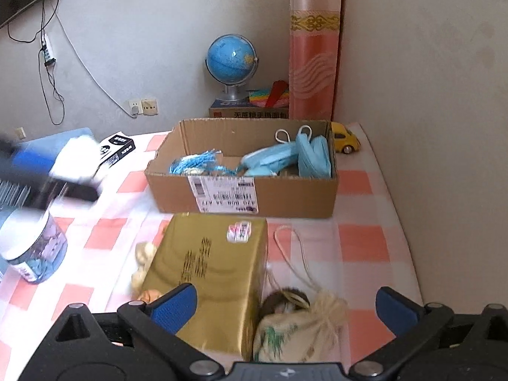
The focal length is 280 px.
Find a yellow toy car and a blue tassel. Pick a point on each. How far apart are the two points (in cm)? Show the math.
Yellow toy car: pixel (346, 141), depth ≈ 43.6 cm
Blue tassel: pixel (192, 161), depth ≈ 37.4 cm
Difference in the image plane ≈ 23.5 cm
Depth difference = 43.6 - 37.4 = 6.2 cm
Total distance = √(difference in the image plane² + depth difference²) = √(23.5² + 6.2²) = 24.3 cm
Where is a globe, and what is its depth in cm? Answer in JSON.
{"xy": [230, 60], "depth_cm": 90.9}
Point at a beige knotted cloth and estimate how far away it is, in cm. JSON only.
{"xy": [142, 262], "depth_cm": 27.4}
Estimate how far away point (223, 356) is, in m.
0.169
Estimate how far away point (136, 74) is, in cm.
107.9
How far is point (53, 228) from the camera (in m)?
0.270
